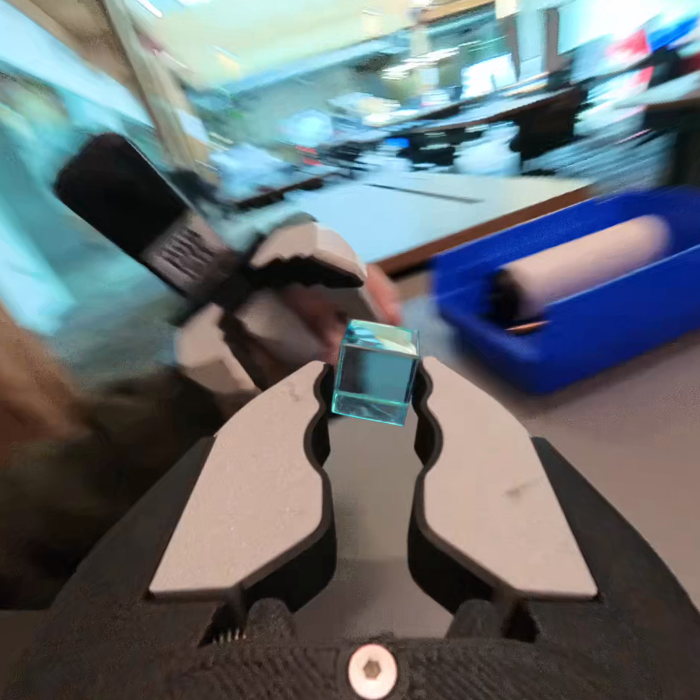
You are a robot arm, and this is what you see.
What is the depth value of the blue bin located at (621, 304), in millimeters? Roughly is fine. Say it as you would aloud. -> three hundred forty-seven millimetres
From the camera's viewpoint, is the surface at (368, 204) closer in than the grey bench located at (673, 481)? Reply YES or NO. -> NO
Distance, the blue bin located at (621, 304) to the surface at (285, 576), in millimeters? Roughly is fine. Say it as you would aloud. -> three hundred eighty-four millimetres
